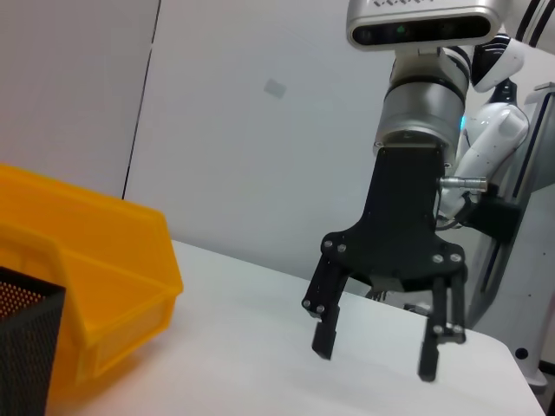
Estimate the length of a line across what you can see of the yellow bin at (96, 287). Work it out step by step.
Actual size ≈ 18.0 cm
Edges: (62, 182), (126, 369)
Size in the image = √((126 − 62)² + (369 − 182)²) = 198 px
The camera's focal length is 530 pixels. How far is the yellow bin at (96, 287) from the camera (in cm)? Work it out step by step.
Depth = focal length × actual size / size in the image = 530 × 18.0 / 198 = 48.2 cm
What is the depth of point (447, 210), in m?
1.86
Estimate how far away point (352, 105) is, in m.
0.76
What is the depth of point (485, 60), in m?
1.92
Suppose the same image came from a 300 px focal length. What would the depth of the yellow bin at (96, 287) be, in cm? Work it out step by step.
Depth = focal length × actual size / size in the image = 300 × 18.0 / 198 = 27.3 cm
